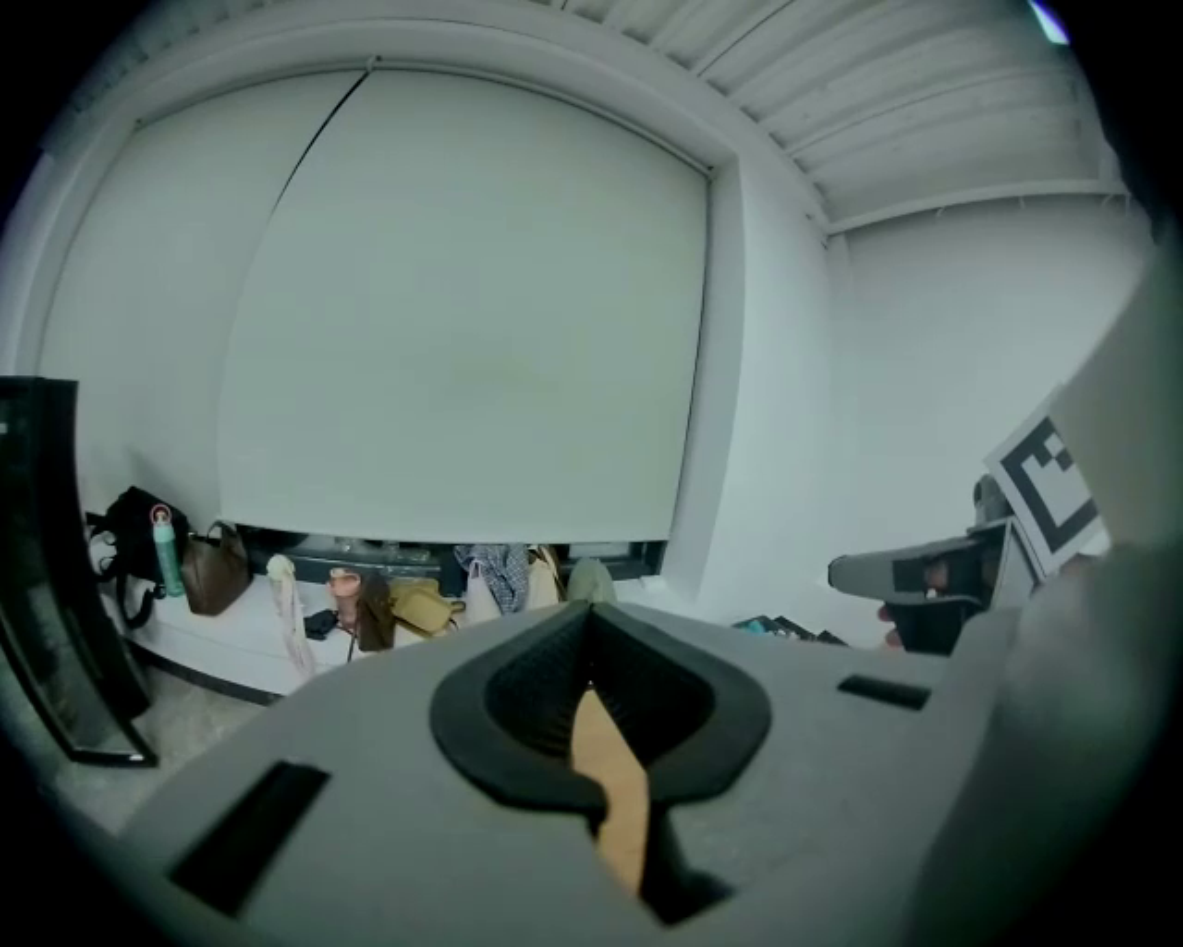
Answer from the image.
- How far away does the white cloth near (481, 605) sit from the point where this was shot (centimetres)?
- 69.2 cm
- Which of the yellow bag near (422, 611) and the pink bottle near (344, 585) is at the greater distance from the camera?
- the yellow bag
